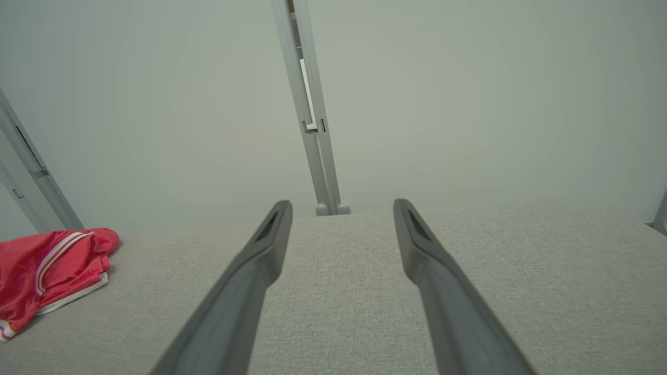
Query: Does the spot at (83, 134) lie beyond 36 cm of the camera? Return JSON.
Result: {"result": true}
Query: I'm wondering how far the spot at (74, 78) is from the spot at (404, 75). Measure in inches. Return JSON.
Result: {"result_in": 38}
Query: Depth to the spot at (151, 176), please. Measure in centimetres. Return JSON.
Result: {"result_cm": 85}
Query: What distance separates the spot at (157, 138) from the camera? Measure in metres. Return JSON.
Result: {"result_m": 0.79}
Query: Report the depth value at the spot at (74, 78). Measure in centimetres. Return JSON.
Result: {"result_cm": 74}
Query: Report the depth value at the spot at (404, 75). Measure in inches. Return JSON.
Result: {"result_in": 25}
